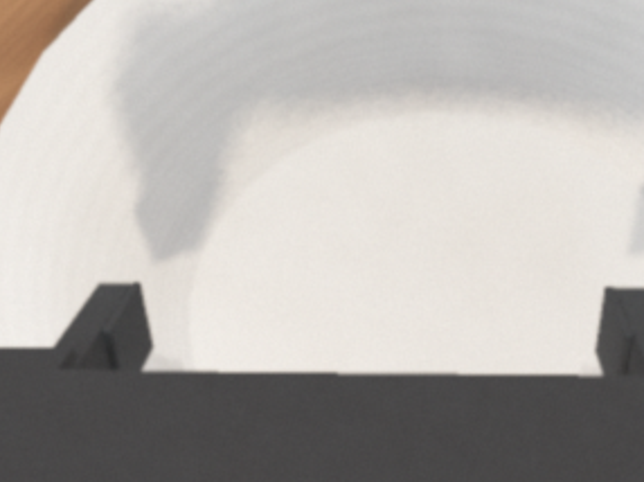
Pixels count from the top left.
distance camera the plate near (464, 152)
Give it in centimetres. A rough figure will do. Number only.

16

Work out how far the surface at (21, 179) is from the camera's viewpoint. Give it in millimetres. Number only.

164

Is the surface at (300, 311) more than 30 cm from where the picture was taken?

No

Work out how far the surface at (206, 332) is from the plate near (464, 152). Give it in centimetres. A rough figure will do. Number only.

8

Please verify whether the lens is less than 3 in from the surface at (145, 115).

No

